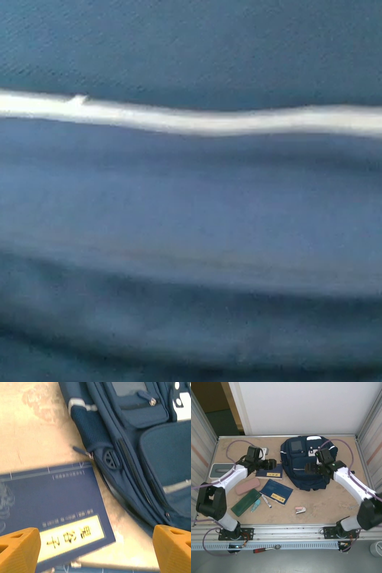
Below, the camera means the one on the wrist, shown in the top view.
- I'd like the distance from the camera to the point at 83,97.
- 19.9 cm
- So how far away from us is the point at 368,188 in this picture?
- 17.6 cm
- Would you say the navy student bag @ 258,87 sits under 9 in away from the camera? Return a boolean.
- True
